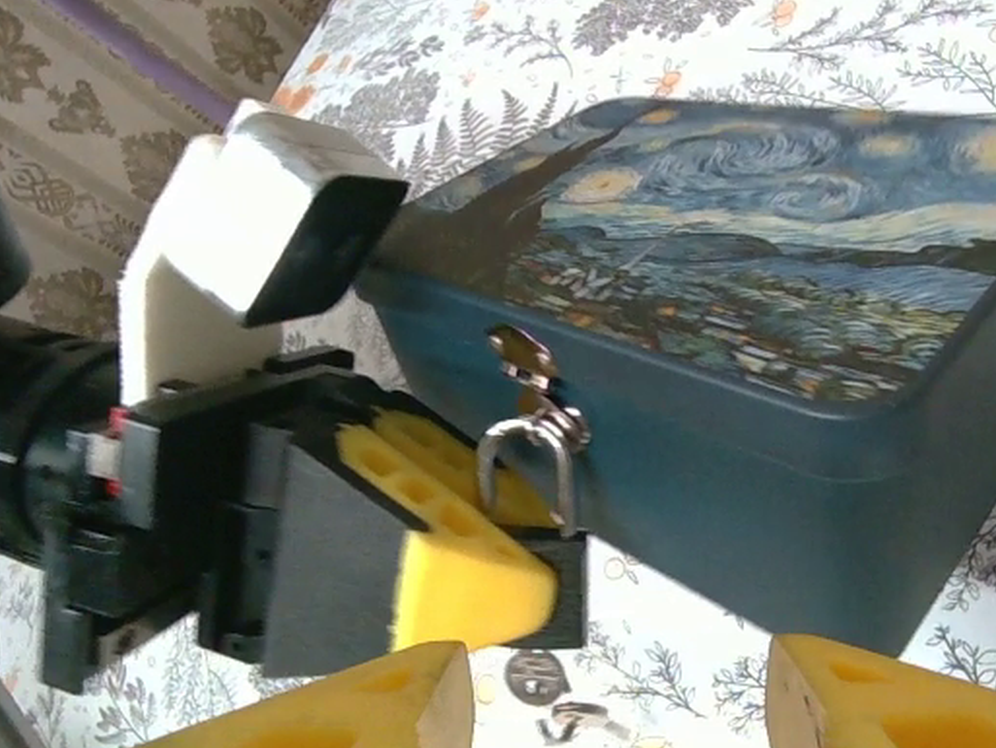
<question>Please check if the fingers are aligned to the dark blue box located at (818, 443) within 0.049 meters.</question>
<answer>Yes.</answer>
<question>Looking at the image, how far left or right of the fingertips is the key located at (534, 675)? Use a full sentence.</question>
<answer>Laterally, the key located at (534, 675) lies away from the gripper tips by 0.027 meters to the left.</answer>
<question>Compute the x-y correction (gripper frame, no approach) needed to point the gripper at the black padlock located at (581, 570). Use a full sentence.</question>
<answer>To center the black padlock located at (581, 570) on the tool axis, the gripper moves 0.007 meters to the left and 0.046 meters down.</answer>
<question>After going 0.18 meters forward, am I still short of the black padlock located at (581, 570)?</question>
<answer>No.</answer>
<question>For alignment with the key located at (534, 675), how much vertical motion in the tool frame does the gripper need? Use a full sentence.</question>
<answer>The end-effector-frame vertical offset from the gripper line to the key located at (534, 675) comes out to 0.139 meters down.</answer>
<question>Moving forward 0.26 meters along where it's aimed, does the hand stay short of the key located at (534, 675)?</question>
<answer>No.</answer>
